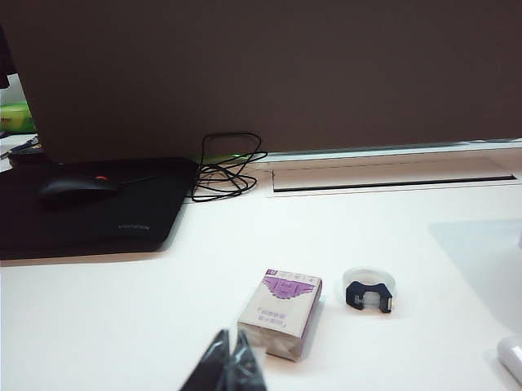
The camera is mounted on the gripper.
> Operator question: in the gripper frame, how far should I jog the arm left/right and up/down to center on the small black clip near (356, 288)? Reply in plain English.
The in-plane displacement from the gripper axis to the small black clip near (356, 288) amounts to 8.8 cm right and 15.9 cm down.
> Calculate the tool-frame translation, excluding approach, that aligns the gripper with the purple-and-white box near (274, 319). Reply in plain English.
The in-plane displacement from the gripper axis to the purple-and-white box near (274, 319) amounts to 1.3 cm right and 14.9 cm down.
